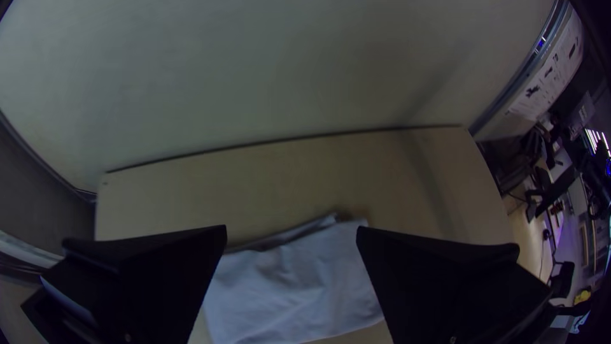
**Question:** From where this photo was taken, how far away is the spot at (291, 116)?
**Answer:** The camera is 0.461 m from the spot at (291, 116).

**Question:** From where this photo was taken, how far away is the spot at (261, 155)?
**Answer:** The camera is 0.488 m from the spot at (261, 155).

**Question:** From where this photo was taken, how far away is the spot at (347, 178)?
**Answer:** The camera is 0.490 m from the spot at (347, 178).

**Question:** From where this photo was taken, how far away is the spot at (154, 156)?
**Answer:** The camera is 0.445 m from the spot at (154, 156).

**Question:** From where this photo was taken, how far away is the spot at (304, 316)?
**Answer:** The camera is 0.333 m from the spot at (304, 316).

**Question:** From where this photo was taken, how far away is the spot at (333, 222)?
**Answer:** The camera is 0.432 m from the spot at (333, 222).

